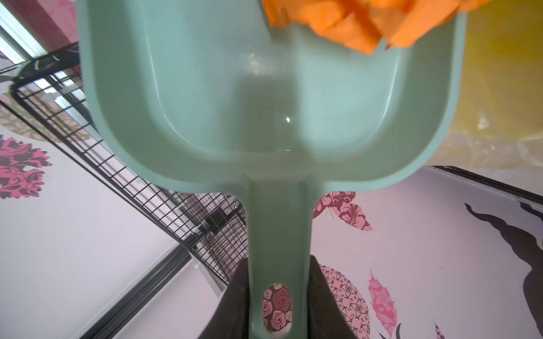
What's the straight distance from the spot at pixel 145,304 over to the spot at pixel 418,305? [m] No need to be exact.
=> Close to 0.49 meters.
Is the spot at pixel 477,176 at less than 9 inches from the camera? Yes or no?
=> No.
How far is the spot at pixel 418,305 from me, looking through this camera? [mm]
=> 304 millimeters, roughly.
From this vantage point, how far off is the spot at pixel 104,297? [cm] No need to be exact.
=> Maybe 36 centimeters.
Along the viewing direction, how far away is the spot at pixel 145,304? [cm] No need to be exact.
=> About 37 centimeters.
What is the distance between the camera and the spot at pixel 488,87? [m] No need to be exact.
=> That's 0.10 meters.
